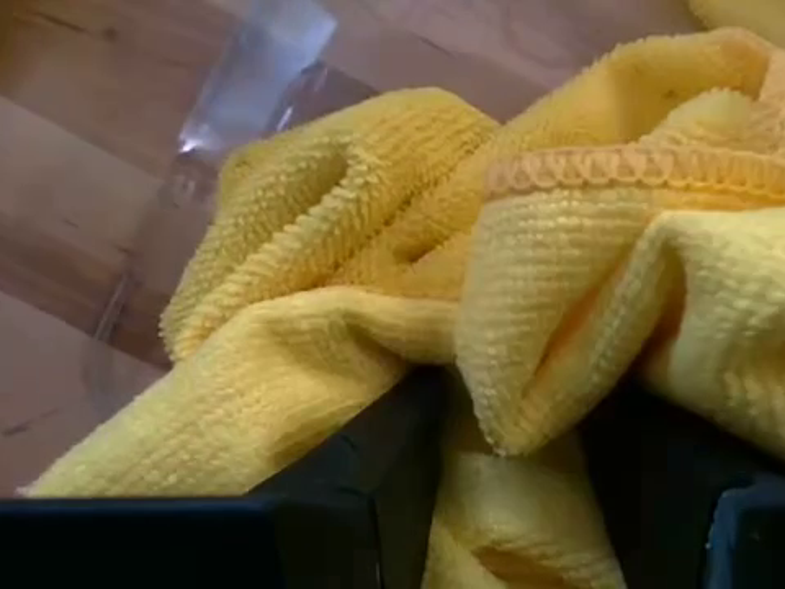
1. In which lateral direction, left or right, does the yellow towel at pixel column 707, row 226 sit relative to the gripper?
Right.
